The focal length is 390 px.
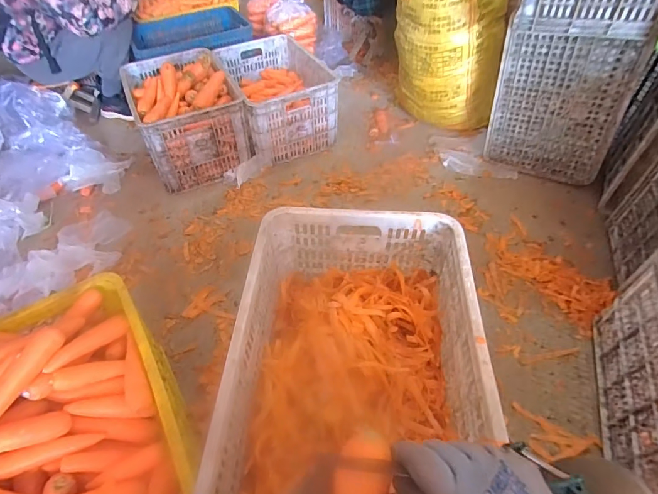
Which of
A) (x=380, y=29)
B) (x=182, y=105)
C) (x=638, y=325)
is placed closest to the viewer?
(x=638, y=325)

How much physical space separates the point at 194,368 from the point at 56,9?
1558mm

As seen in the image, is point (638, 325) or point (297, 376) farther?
point (638, 325)

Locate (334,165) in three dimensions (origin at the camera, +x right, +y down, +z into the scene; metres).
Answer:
(0.018, -0.326, 1.553)

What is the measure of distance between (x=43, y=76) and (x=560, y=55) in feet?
6.655

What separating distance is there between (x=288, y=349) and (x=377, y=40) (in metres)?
2.009

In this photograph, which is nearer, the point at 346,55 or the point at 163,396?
the point at 163,396

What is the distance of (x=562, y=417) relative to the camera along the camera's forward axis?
0.889m

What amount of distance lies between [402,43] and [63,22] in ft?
4.583

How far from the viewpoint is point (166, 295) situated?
109.0cm

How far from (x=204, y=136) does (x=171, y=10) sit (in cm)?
127.0

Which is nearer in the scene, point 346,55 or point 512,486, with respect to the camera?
point 512,486

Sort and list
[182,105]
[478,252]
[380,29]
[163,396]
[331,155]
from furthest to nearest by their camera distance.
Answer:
[380,29] > [331,155] > [182,105] > [478,252] > [163,396]

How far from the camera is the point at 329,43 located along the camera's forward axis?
7.470ft

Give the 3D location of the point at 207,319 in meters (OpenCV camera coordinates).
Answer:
(-0.342, 0.203, 1.062)

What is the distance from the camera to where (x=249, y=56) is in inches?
71.46

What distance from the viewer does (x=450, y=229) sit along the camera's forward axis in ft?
2.767

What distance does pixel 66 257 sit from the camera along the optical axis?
1169mm

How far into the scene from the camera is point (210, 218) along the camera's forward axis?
133.2 centimetres

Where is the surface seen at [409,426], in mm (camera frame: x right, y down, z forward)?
(152, 343, 750)

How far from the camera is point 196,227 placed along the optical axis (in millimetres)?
1311

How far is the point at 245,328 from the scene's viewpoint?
26.95 inches

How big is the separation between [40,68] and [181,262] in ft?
4.076
